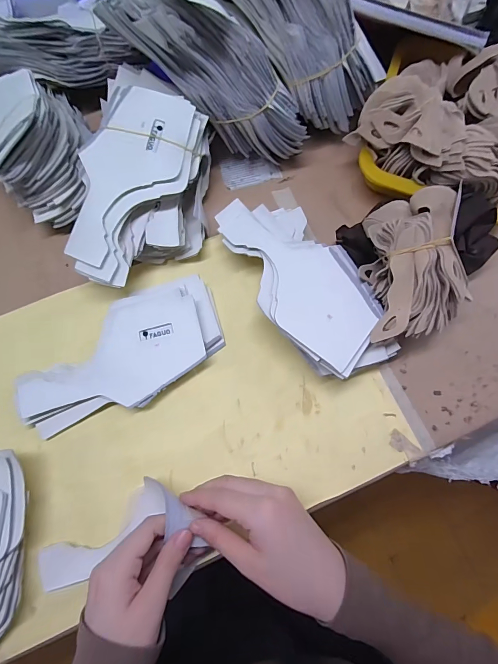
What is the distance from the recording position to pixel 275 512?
0.264 metres

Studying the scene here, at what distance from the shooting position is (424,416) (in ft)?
1.199

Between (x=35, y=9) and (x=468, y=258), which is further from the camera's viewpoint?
(x=35, y=9)

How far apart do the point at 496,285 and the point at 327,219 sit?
0.208m

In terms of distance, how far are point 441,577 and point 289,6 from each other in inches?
48.70

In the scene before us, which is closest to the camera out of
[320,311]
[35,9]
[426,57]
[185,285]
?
[320,311]

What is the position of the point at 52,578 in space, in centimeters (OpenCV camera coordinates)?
(-17.5, 22.0, 31.2)

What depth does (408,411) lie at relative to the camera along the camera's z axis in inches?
14.45

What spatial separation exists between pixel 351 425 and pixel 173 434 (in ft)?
0.602

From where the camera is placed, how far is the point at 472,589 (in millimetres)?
922

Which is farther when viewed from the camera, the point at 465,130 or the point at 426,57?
the point at 426,57

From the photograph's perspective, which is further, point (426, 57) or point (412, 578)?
point (412, 578)

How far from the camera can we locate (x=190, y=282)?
0.394m

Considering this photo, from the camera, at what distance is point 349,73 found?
0.389 metres

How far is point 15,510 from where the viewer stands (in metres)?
0.311

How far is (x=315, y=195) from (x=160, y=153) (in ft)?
0.630

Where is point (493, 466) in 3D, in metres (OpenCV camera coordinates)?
(0.389, 0.213, 0.555)

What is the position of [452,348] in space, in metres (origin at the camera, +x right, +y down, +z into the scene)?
(0.224, 0.018, 0.385)

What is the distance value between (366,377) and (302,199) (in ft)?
0.759

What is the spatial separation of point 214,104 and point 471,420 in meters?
0.432

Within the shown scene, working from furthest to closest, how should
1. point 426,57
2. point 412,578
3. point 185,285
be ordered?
point 412,578 > point 426,57 > point 185,285

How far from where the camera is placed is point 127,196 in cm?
35.8

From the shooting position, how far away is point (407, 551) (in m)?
0.955
